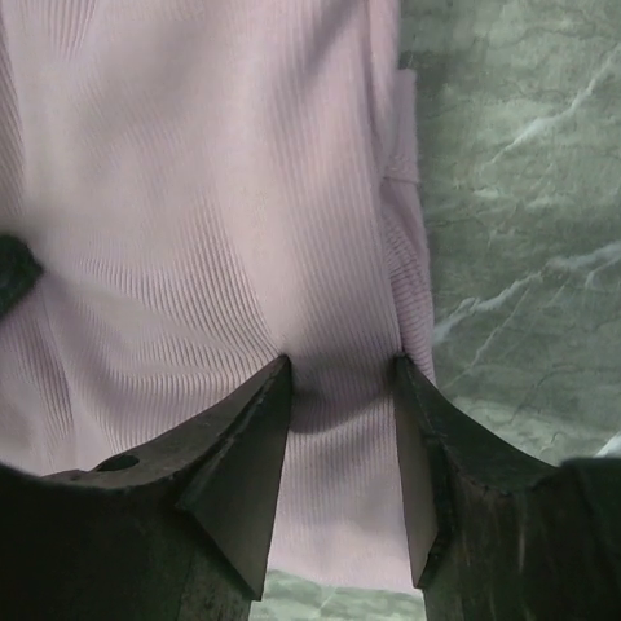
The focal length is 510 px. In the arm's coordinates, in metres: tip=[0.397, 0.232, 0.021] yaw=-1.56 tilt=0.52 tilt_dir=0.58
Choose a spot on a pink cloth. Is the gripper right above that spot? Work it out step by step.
Pink cloth: at (198, 161)
Going straight down, the gripper lands at: (341, 370)
Error right in the image: about -0.039 m
Error up in the image: about 0.058 m
Image right, in the arm's axes = (cos(yaw), sin(yaw)) = (cos(-1.56), sin(-1.56)) = (0.011, -1.000)
Image up, in the arm's axes = (-sin(yaw), cos(yaw)) = (1.000, 0.011)
Move = error right * image right + error up * image up = -0.039 * (0.011, -1.000) + 0.058 * (1.000, 0.011) = (0.058, 0.040) m
New position = tip + move = (0.397, 0.232) + (0.058, 0.040) = (0.455, 0.272) m
Distance to move = sqrt(0.058^2 + 0.040^2) = 0.070 m
Lined up (within 0.02 m)? 0.070 >= 0.02, so no
